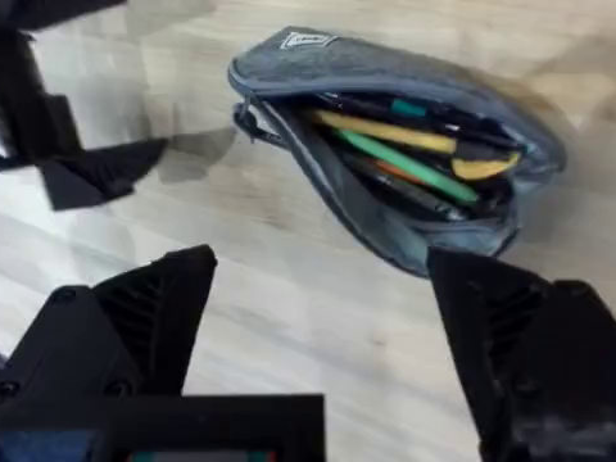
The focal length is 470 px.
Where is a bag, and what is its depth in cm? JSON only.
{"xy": [325, 71], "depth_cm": 28.2}
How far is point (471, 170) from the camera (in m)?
0.31
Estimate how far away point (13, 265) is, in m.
0.62
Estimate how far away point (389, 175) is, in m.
0.34
